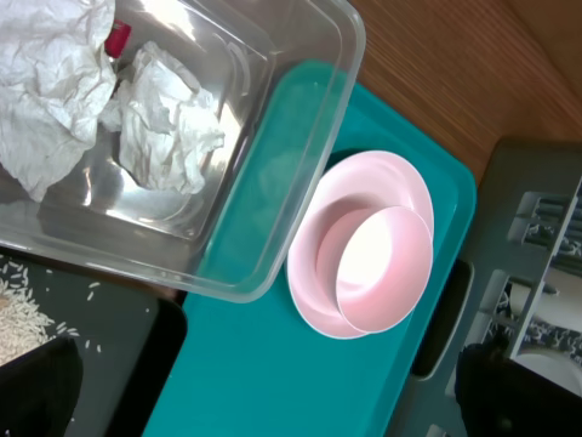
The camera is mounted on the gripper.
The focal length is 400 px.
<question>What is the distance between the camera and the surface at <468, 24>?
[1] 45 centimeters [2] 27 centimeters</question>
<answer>[1] 45 centimeters</answer>
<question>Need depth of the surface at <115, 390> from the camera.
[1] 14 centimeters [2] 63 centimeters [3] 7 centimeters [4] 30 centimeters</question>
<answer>[4] 30 centimeters</answer>
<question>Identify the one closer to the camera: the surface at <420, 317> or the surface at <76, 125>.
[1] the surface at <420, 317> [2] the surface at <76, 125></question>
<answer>[2] the surface at <76, 125></answer>
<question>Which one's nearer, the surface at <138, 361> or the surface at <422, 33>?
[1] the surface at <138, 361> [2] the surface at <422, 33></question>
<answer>[1] the surface at <138, 361></answer>
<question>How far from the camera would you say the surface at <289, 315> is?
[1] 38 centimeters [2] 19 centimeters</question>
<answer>[1] 38 centimeters</answer>
